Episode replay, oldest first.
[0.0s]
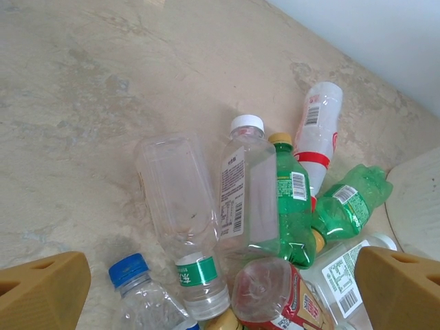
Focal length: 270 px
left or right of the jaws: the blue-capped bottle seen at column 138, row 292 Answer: Left
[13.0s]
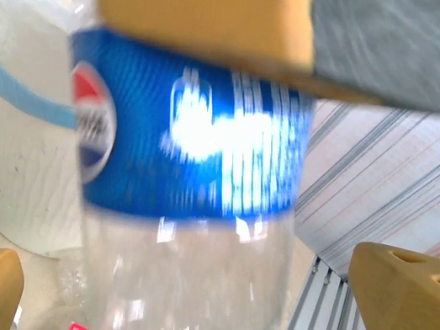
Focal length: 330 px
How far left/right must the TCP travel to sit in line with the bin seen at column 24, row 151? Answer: Left: 14.2 centimeters
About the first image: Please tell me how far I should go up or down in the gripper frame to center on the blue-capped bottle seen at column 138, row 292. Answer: Down: 11.5 centimeters
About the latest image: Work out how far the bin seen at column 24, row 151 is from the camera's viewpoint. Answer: About 29.4 centimeters
